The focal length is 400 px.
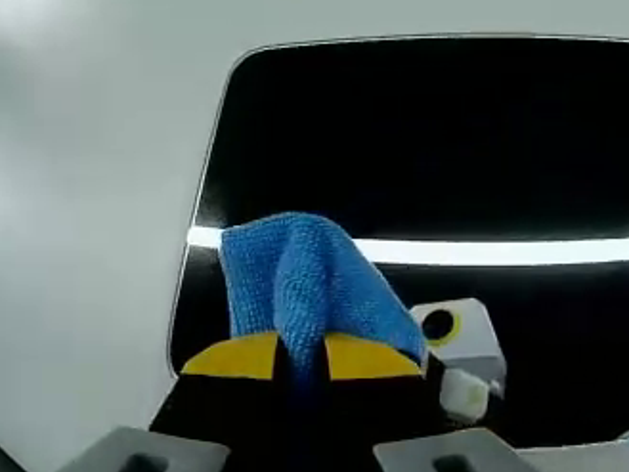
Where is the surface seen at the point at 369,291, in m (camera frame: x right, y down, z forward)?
(0.016, 0.017, 0.117)

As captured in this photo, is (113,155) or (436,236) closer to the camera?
(436,236)

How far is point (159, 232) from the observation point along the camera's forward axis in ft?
0.56

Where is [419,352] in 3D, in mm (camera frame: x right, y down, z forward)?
(31, 36, 115)

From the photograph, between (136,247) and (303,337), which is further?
(136,247)

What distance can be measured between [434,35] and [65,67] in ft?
0.80

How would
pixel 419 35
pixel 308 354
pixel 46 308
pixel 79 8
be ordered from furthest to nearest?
pixel 79 8 → pixel 46 308 → pixel 419 35 → pixel 308 354

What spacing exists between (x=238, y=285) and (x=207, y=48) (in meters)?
0.14

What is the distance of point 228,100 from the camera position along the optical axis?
17.6 cm

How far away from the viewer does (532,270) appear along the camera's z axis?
124 mm

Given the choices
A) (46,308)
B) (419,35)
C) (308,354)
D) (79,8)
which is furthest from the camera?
(79,8)

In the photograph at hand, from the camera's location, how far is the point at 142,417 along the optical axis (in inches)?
6.05

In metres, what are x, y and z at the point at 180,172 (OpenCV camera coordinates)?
(-0.062, -0.028, 0.177)

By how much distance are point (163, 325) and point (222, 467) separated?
0.11 metres

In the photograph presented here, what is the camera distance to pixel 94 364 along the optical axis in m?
0.17

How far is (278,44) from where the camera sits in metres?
0.18

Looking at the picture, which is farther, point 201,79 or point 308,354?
point 201,79

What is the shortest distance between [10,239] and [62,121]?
3.36 inches

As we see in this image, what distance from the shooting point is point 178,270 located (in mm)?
165

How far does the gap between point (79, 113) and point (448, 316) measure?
229 mm

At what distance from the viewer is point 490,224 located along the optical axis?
0.13 m

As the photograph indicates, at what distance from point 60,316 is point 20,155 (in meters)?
0.13

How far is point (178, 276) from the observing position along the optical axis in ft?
0.54
